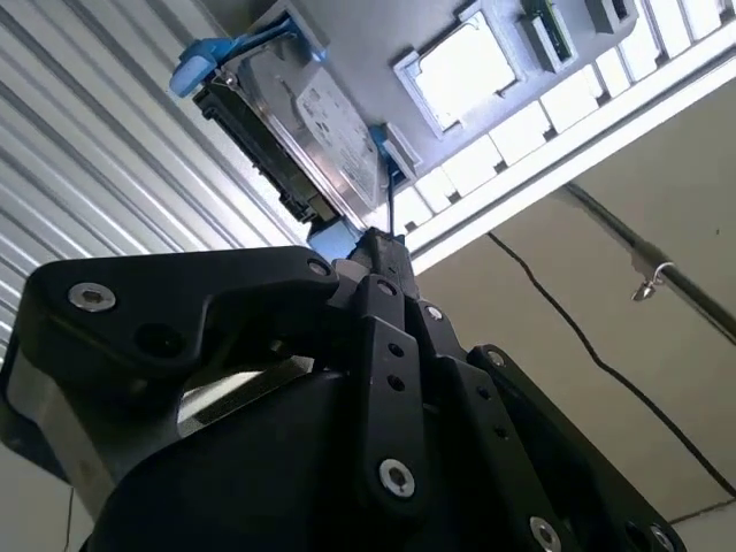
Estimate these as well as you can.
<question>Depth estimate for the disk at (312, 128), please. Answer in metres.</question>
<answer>0.191 metres.</answer>
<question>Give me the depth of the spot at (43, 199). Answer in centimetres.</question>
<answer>34.5 centimetres.</answer>
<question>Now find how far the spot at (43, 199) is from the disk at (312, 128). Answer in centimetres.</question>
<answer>27.2 centimetres.</answer>
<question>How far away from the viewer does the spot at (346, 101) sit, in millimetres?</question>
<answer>277 millimetres.</answer>
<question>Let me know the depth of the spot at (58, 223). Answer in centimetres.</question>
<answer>35.6 centimetres.</answer>
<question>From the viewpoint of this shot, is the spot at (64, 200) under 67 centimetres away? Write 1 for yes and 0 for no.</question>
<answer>1</answer>
